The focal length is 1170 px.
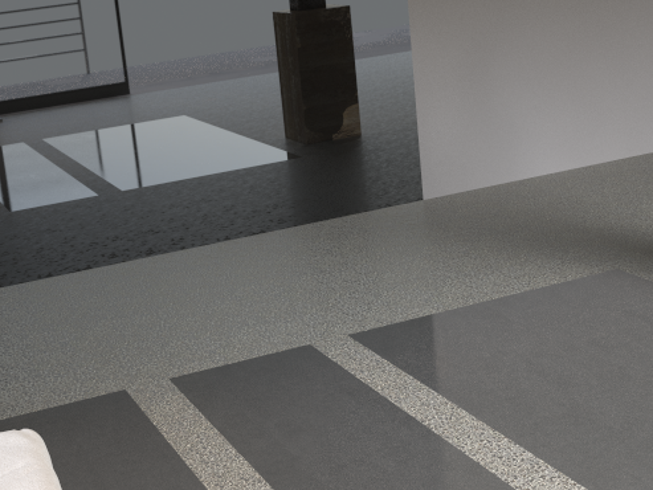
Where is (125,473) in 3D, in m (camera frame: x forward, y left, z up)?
(2.67, 0.46, -0.52)

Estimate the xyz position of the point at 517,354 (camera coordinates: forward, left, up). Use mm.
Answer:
(3165, -499, -286)

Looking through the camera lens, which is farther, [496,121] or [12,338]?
[496,121]

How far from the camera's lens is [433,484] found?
8.25 ft

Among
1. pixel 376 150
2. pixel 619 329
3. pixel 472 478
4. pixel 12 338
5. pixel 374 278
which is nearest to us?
pixel 472 478

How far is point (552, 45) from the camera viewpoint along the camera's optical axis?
195 inches

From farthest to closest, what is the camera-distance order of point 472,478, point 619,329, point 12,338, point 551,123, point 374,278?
point 551,123 > point 374,278 > point 12,338 > point 619,329 > point 472,478

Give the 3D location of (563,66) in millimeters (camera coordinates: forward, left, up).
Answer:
(4999, -995, 752)

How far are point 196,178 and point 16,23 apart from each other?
0.89 meters

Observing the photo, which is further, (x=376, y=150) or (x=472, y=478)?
(x=376, y=150)

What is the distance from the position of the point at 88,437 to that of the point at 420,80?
2.37 meters

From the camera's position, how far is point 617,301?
3491 millimetres

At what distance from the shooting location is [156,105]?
428 cm

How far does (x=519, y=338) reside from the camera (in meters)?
3.27

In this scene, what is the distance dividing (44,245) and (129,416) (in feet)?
4.60

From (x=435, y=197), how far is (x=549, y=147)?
0.58 meters

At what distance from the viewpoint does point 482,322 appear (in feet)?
11.2

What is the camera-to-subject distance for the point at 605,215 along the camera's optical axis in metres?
4.38

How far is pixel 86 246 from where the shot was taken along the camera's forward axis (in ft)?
14.0

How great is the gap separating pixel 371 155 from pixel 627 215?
1.00 metres

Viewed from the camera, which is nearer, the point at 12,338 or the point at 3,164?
the point at 12,338

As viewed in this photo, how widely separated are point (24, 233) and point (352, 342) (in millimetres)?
1451

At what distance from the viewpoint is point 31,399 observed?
314 centimetres
